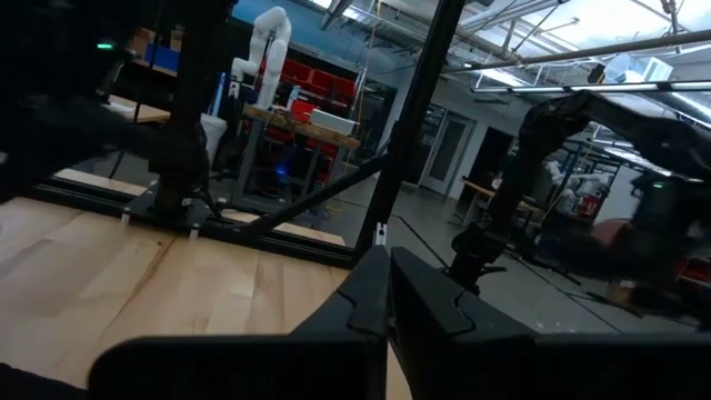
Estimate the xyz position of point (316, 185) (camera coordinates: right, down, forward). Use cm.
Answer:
(-42.0, -17.7, 355.4)

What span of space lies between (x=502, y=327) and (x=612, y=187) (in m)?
4.884

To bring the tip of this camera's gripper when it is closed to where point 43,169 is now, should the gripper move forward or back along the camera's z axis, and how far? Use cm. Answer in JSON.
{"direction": "forward", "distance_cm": 15.4}

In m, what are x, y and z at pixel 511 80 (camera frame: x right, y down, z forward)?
(2.156, -1.725, 5.038)

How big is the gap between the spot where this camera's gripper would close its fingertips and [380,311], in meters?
0.043

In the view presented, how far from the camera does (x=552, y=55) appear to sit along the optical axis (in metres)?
4.394

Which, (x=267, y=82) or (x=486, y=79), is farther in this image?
(x=486, y=79)

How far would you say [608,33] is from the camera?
3865 mm

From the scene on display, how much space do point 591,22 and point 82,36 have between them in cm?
480.7

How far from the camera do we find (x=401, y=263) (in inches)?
3.64

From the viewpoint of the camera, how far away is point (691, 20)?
3199mm

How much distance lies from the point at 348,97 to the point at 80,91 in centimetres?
412.2

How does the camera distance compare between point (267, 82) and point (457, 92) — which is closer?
point (267, 82)

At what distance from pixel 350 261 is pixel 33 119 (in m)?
0.541

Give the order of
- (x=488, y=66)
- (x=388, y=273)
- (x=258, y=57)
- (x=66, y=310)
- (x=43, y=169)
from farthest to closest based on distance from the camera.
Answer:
(x=488, y=66) → (x=258, y=57) → (x=66, y=310) → (x=43, y=169) → (x=388, y=273)

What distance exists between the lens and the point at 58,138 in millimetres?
254

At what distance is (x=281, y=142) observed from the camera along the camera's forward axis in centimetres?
337.5

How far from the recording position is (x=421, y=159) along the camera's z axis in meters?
5.334

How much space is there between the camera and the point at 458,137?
524.5 centimetres

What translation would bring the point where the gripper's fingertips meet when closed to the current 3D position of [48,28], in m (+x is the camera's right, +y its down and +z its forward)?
(-0.217, -0.135, 0.128)

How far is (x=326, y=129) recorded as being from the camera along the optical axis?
8.183ft

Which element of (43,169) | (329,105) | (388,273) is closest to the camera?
(388,273)

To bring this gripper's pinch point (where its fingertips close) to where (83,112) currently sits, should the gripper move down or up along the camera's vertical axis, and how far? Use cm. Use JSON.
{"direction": "up", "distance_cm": 8.4}

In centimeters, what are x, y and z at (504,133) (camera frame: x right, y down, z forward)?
(211.7, -99.9, 518.3)

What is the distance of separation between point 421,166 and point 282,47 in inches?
135.03

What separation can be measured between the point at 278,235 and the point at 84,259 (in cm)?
32.2

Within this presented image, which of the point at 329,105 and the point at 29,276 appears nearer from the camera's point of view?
the point at 29,276
